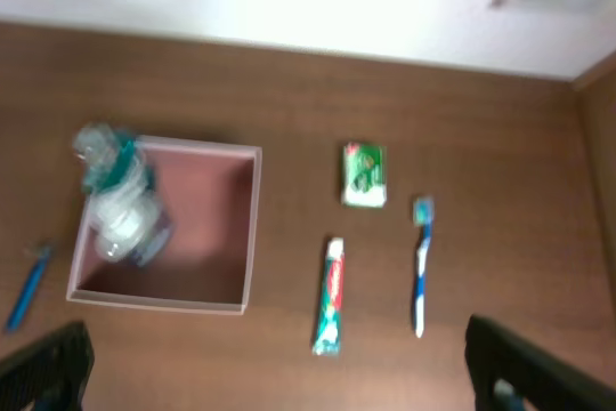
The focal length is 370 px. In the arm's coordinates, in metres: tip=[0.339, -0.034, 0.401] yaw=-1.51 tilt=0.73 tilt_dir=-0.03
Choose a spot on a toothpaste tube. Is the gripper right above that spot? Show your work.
Toothpaste tube: pixel (326, 346)
Going straight down, the gripper lands at: (243, 322)
Error right in the picture: about 0.108 m
Error up in the picture: about -0.030 m
Picture right, in the arm's axes = (cos(yaw), sin(yaw)) = (cos(-1.51), sin(-1.51)) = (0.061, -0.998)
Picture up, in the arm's axes = (-sin(yaw), cos(yaw)) = (0.998, 0.061)
Move = error right * picture right + error up * picture up = 0.108 * (0.061, -0.998) + (-0.030) * (0.998, 0.061) = (-0.023, -0.110) m
New position = tip + move = (0.339, -0.034) + (-0.023, -0.110) = (0.316, -0.144) m
Distance to move = sqrt((-0.023)^2 + (-0.110)^2) = 0.112 m
Lined up (within 0.02 m)? 0.112 >= 0.02, so no
